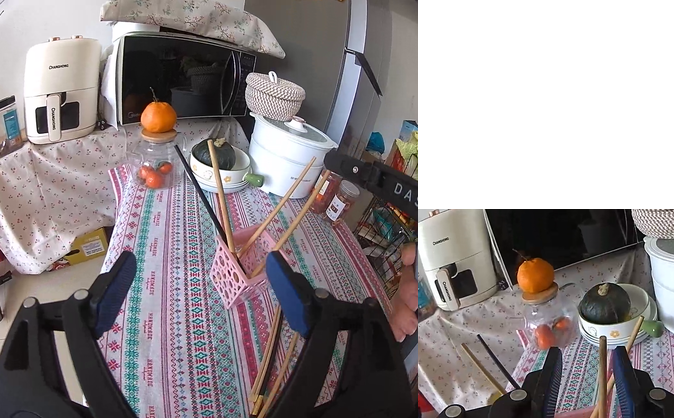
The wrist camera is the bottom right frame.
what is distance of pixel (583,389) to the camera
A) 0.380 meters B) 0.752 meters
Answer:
A)
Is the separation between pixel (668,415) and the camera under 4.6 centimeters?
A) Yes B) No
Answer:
B)
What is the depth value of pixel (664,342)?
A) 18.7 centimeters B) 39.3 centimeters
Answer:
B)
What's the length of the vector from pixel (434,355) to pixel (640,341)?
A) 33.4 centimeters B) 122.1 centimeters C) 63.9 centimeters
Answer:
C)
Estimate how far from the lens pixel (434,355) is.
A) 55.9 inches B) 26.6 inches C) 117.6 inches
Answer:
B)
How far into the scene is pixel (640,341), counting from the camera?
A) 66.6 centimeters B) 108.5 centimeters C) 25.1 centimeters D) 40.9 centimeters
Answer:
D)
